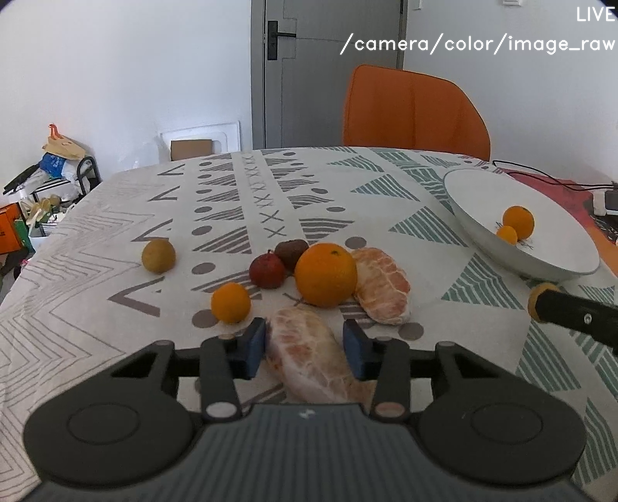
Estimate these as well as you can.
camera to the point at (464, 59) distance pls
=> 90.3cm
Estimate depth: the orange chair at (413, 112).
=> 68.6cm
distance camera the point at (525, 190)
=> 29.6cm
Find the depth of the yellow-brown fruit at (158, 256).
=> 19.6cm
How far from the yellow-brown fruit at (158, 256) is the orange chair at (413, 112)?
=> 75.3cm
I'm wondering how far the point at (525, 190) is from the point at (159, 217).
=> 44.5cm
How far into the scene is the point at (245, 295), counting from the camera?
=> 17.0cm
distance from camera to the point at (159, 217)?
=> 26.7cm
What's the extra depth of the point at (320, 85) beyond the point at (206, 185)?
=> 106.7cm
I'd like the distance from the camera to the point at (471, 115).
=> 65.8cm
